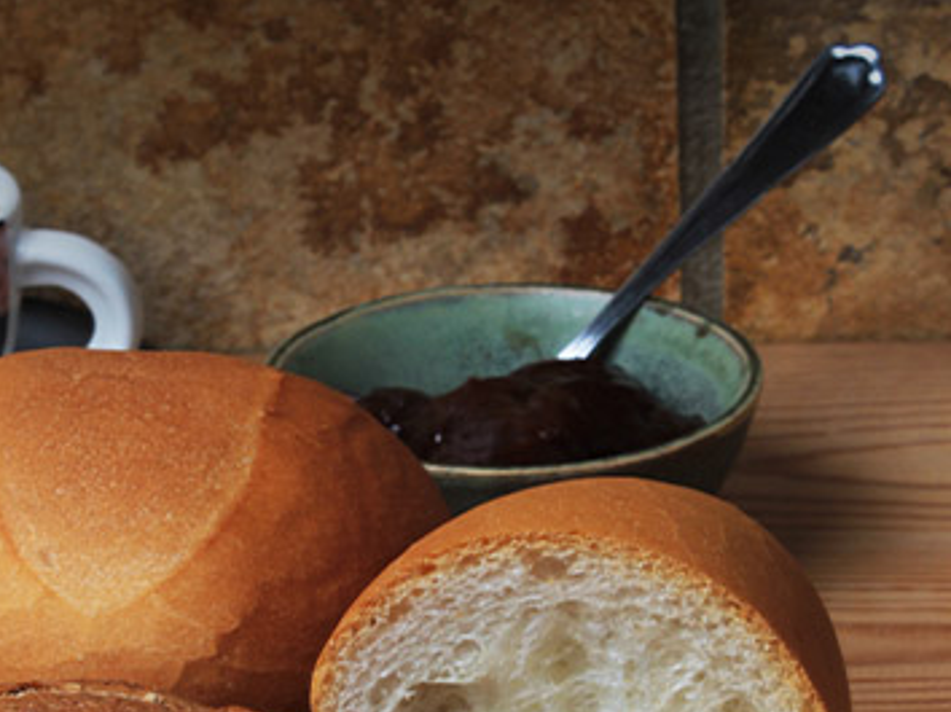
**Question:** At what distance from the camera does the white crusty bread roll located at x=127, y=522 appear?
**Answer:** That's 53.1 centimeters.

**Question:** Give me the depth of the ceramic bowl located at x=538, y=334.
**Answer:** About 66.5 centimeters.

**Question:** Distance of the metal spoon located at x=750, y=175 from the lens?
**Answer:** 63.5 centimeters.

